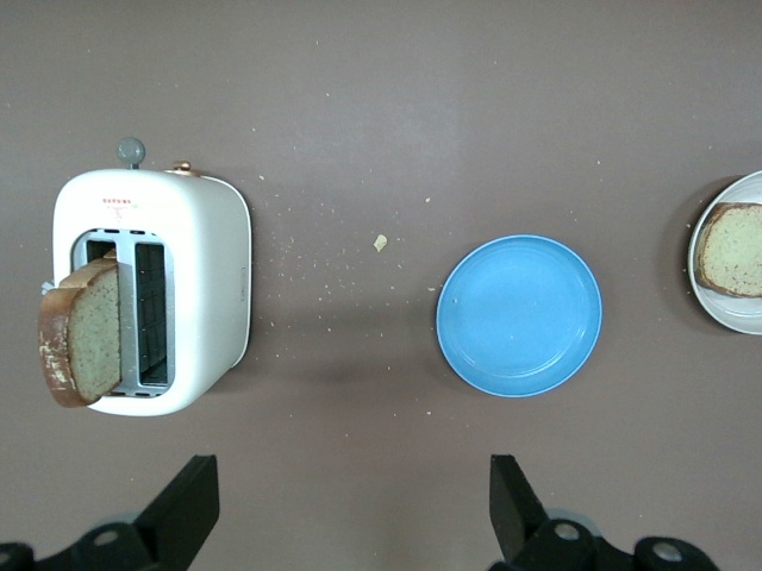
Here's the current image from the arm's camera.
Sweeping a ruler's edge bottom-to-top across the picture, which object does it meet first, the toaster @ (175, 225) or the slice @ (80, 356)?
Answer:
the slice
To fill a windowsill from end to end, which would you need a smaller number of, the blue plate @ (519, 312) or the slice @ (80, 356)?
Answer:
the blue plate
